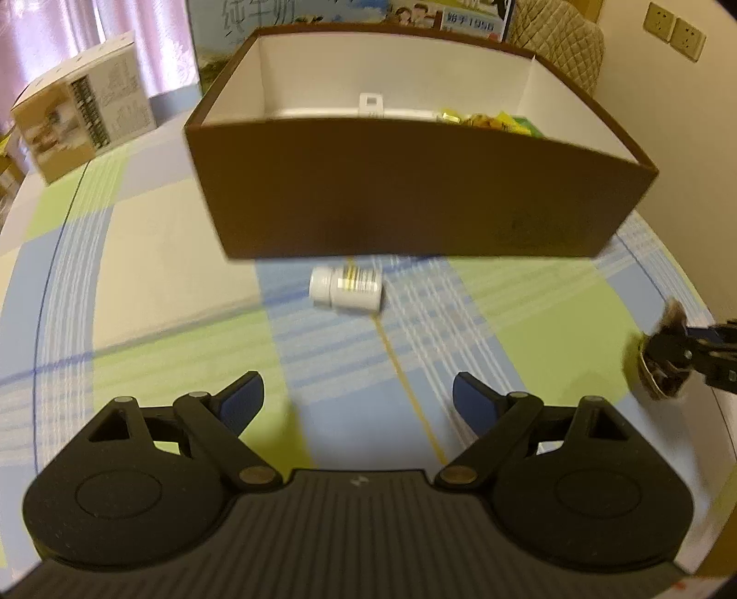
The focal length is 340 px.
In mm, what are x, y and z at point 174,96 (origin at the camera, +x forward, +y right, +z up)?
(418, -292, 311)

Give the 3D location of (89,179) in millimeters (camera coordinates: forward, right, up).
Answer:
(308, -332, 141)

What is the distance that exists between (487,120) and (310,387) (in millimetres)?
299

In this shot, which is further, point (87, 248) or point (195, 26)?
point (195, 26)

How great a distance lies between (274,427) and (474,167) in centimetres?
19.6

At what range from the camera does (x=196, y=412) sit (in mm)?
83

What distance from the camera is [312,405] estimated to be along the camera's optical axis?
0.654ft

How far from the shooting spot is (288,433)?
0.618 feet

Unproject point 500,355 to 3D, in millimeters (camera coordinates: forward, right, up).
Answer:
(222, 98, -43)

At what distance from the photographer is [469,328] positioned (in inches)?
9.16

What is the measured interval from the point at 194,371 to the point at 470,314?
196 mm

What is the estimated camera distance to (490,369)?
0.216 m

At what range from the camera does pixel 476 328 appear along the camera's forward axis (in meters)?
0.233

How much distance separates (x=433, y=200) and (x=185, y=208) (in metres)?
0.221

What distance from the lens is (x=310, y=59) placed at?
324 mm

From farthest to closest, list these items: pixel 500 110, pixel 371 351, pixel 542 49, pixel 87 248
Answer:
pixel 542 49 > pixel 500 110 > pixel 87 248 > pixel 371 351

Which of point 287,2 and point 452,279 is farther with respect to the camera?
point 287,2

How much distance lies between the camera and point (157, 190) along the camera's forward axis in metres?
0.297

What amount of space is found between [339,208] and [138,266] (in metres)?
0.178

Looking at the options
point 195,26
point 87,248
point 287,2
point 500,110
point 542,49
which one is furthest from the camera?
point 542,49

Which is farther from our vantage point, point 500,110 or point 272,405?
point 500,110

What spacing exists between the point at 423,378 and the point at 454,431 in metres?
0.040

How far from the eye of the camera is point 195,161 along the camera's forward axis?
171mm
